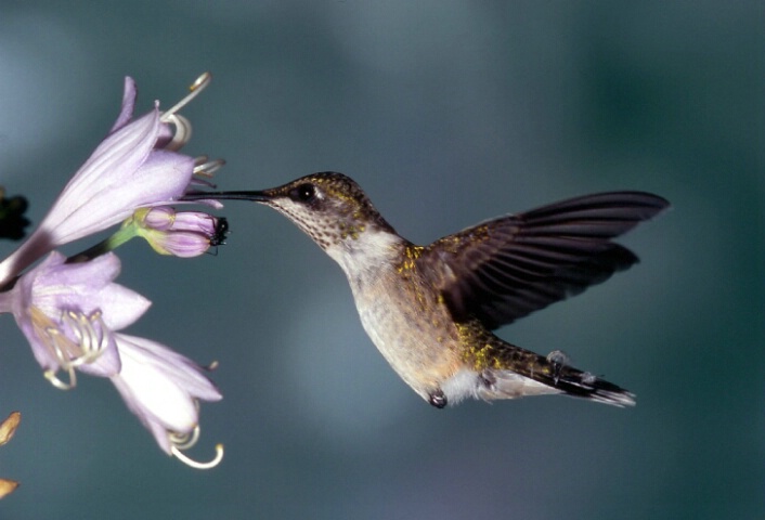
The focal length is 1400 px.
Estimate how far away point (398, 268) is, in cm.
26.4
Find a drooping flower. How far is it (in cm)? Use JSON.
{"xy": [164, 393], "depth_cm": 22.2}
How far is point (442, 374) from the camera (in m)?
0.271
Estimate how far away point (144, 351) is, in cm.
22.0
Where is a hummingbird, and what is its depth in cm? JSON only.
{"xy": [467, 283], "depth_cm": 27.0}
